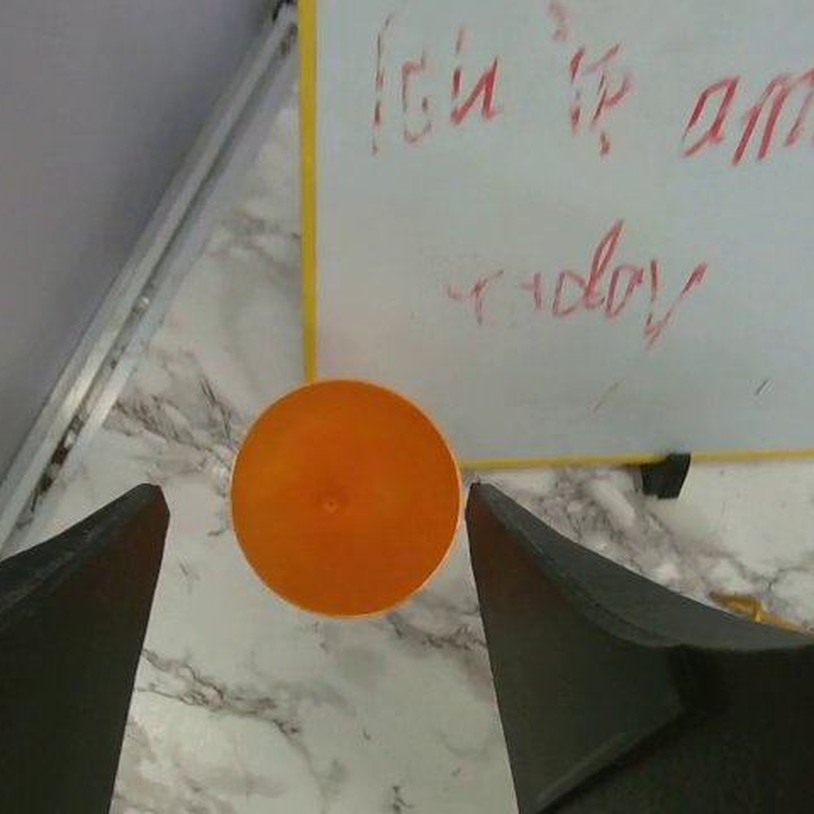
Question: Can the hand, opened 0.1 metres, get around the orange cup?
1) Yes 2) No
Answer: 1) Yes

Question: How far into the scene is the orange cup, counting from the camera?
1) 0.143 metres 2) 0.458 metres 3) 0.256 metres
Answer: 3) 0.256 metres

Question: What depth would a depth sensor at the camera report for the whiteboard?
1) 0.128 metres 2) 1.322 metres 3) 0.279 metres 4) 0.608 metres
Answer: 3) 0.279 metres

